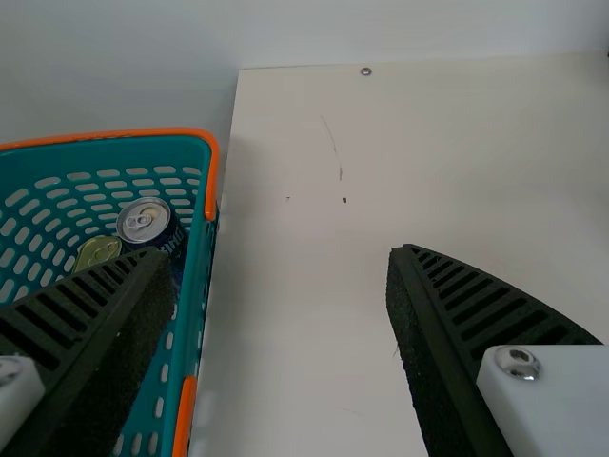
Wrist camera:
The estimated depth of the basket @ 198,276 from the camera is 0.290 meters.
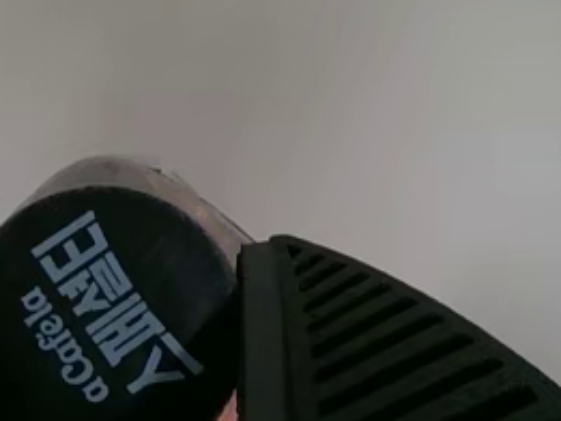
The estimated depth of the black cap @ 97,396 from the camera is 0.112 meters.
